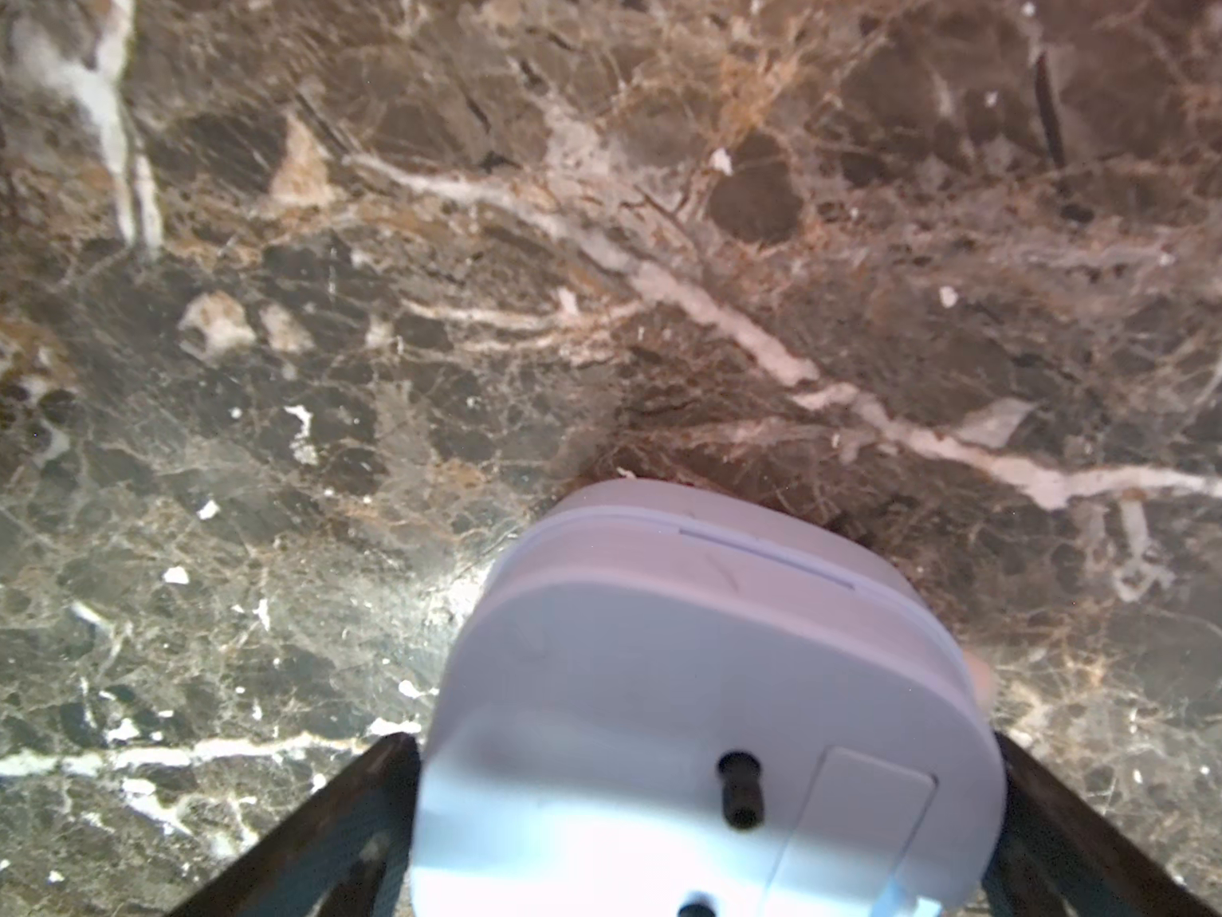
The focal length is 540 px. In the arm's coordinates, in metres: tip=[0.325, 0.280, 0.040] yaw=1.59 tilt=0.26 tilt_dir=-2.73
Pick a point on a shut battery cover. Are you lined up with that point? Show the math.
Shut battery cover: pixel (866, 822)
Where the gripper would land: (691, 758)
Offset right in the picture ≈ 0.028 m
Offset up in the picture ≈ 0.003 m
Picture right, in the arm's axes = (cos(yaw), sin(yaw)) = (cos(1.59), sin(1.59)) = (-0.019, 1.000)
Picture up, in the arm's axes = (-sin(yaw), cos(yaw)) = (-1.000, -0.019)
Move = offset right × picture right + offset up × picture up = 0.028 × (-0.019, 1.000) + 0.003 × (-1.000, -0.019) = (-0.004, 0.028) m
Goal = tip + move = (0.325, 0.280) + (-0.004, 0.028) = (0.321, 0.308) m
Length of the move = √((-0.004)² + 0.028²) = 0.028 m
Lined up (within 0.02 m)? 0.028 ≥ 0.02, so no
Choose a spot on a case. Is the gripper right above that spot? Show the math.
Case: pixel (699, 664)
Where the gripper would land: (691, 758)
Offset right in the picture ≈ 0.003 m
Offset up in the picture ≈ 0.027 m
Picture right, in the arm's axes = (cos(yaw), sin(yaw)) = (cos(1.59), sin(1.59)) = (-0.019, 1.000)
Picture up, in the arm's axes = (-sin(yaw), cos(yaw)) = (-1.000, -0.019)
Move = offset right × picture right + offset up × picture up = 0.003 × (-0.019, 1.000) + 0.027 × (-1.000, -0.019) = (-0.027, 0.002) m
Goal = tip + move = (0.325, 0.280) + (-0.027, 0.002) = (0.298, 0.282) m
Length of the move = √((-0.027)² + 0.002²) = 0.027 m
Lined up (within 0.02 m)? 0.027 ≥ 0.02, so no
